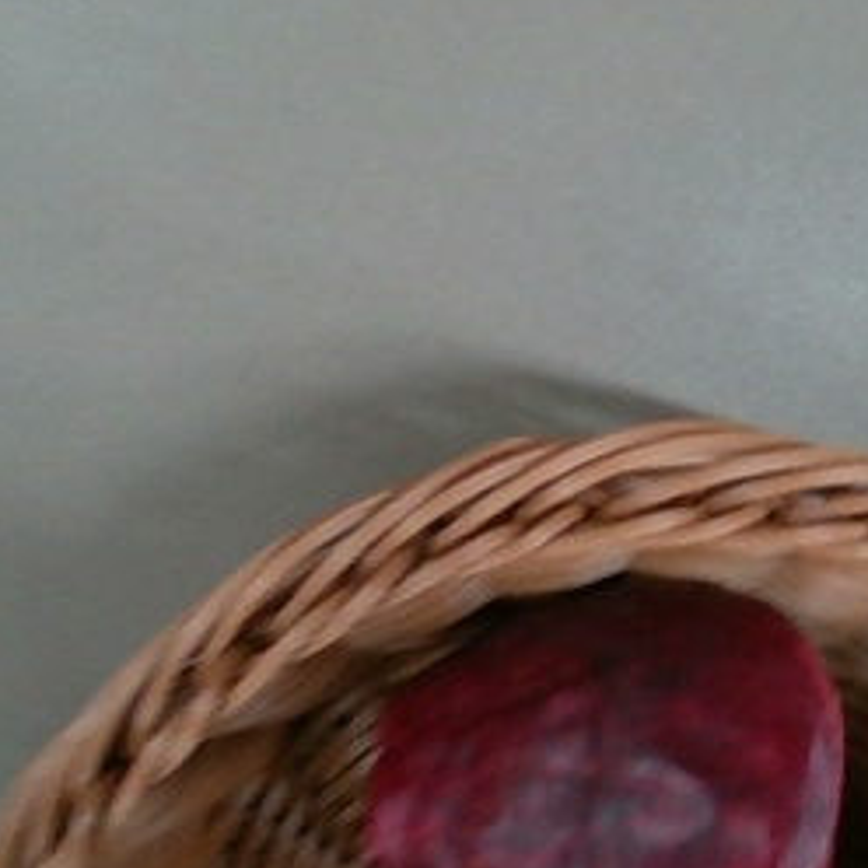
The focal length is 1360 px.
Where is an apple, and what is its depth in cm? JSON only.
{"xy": [614, 778], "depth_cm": 20.4}
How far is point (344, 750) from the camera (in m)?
0.26
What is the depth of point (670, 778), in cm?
20.2
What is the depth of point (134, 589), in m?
0.26
